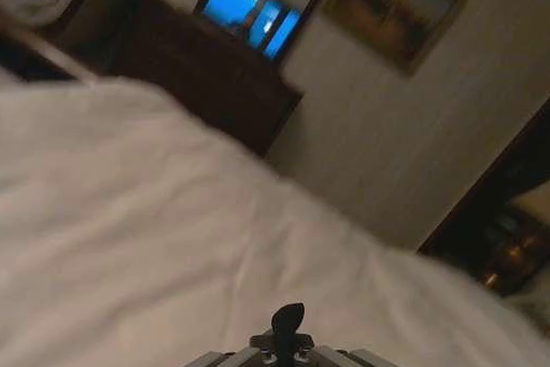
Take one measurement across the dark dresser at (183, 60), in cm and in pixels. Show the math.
Real size ≈ 113.1 cm
Opposite edges: (124, 28), (288, 117)
Size in pixels = √((288 - 124)² + (117 - 28)²) = 187 px
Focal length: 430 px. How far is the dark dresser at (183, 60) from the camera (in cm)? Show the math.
Distance from the camera = focal length · real size / size in pixels = 430 · 113.1 / 187 = 260.1 cm
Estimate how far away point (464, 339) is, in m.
1.030
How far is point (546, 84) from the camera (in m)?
3.064
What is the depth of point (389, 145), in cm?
323.8
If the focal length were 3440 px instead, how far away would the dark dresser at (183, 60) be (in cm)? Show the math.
Distance from the camera = focal length · real size / size in pixels = 3440 · 113.1 / 187 = 2080.6 cm
